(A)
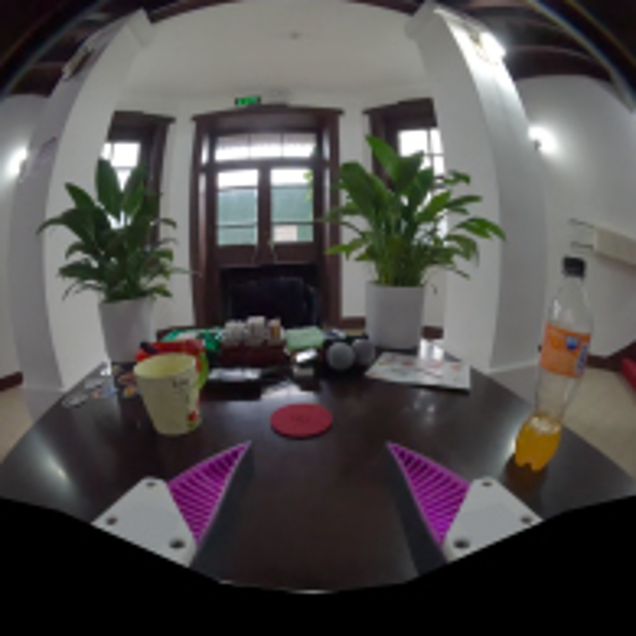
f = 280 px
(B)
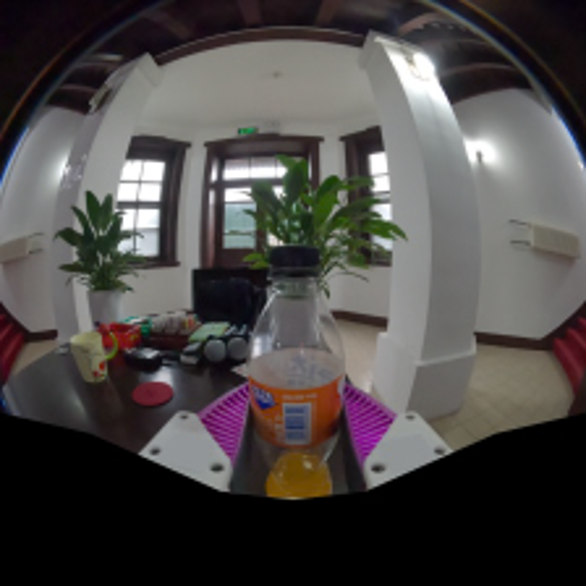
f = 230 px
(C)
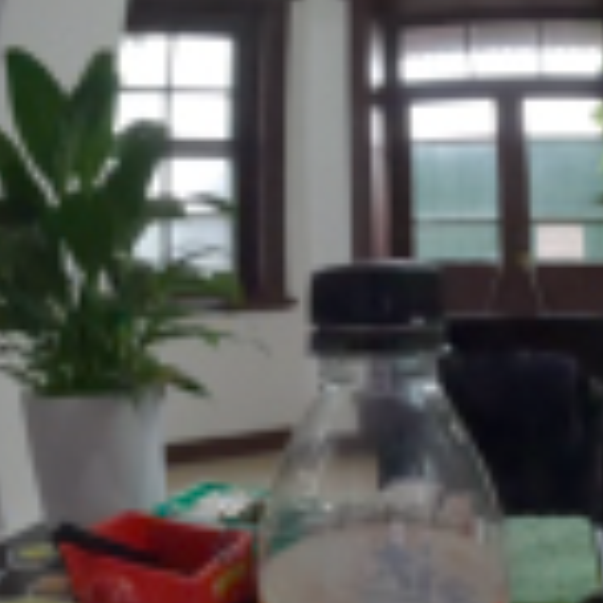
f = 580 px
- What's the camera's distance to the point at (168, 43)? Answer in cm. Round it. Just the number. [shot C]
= 335
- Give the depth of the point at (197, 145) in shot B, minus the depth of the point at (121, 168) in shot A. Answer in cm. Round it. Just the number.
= 53
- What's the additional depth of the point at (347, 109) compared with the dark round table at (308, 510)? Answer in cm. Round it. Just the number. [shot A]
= 278
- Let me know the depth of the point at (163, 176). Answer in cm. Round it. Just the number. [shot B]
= 300
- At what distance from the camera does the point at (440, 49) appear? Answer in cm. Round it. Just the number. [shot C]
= 350
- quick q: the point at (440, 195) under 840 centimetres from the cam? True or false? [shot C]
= true
